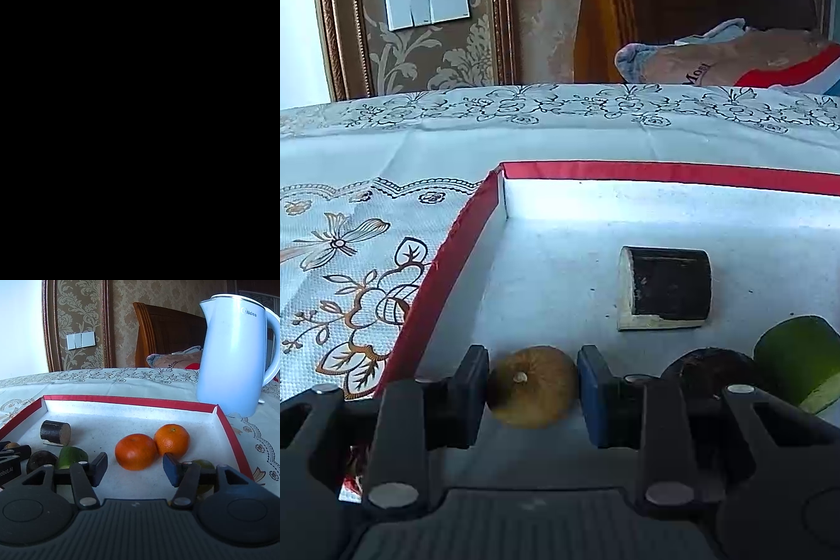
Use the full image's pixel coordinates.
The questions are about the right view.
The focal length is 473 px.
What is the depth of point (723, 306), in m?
0.201
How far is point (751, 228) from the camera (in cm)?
25.0
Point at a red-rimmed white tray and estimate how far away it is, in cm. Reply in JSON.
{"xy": [726, 171], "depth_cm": 25.0}
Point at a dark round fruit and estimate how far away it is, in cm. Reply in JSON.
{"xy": [711, 372], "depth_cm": 14.1}
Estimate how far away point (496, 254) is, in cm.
24.0
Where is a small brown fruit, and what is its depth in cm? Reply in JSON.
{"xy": [533, 386], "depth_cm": 13.5}
